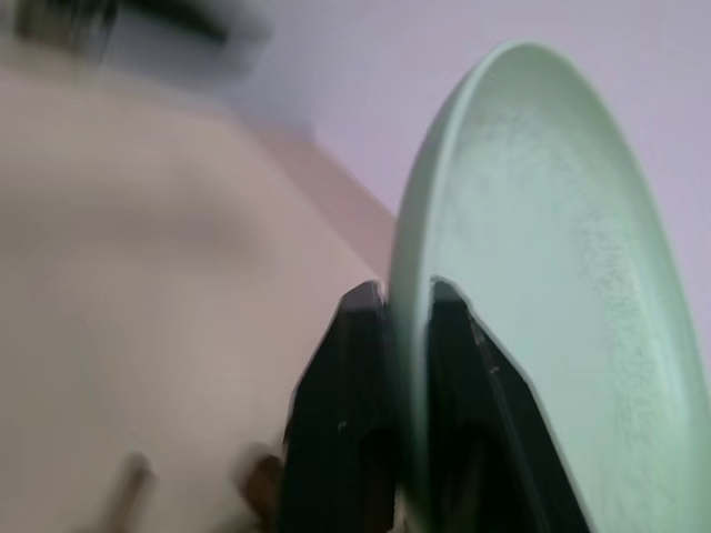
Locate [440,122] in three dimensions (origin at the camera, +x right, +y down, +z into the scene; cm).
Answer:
(1.9, -3.0, 9.3)

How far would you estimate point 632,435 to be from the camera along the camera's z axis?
0.578ft

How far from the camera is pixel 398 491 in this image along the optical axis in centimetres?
6.6

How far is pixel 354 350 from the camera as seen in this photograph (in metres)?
0.07

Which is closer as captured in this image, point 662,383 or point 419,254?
point 419,254

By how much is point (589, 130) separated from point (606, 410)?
0.11 metres

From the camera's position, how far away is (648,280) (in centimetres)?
20.8

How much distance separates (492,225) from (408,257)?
67 mm

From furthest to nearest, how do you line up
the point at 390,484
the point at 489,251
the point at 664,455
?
the point at 664,455 > the point at 489,251 > the point at 390,484

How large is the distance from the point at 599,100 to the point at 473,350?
0.15 metres

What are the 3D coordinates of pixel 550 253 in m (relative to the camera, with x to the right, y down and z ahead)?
(0.074, -0.005, 0.160)

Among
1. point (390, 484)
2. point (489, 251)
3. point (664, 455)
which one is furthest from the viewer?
point (664, 455)

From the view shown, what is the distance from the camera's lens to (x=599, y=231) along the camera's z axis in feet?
0.62

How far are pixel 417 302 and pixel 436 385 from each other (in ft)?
0.05

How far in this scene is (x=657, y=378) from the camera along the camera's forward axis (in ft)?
0.66

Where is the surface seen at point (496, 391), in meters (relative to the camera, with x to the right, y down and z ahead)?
(0.021, 0.018, 0.062)

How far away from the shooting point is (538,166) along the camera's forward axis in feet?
0.51

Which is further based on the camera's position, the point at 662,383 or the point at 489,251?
the point at 662,383

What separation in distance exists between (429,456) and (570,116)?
14.9 cm

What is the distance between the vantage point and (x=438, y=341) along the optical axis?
0.07 m

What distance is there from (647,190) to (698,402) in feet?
0.33

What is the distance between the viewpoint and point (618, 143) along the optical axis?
7.33 inches
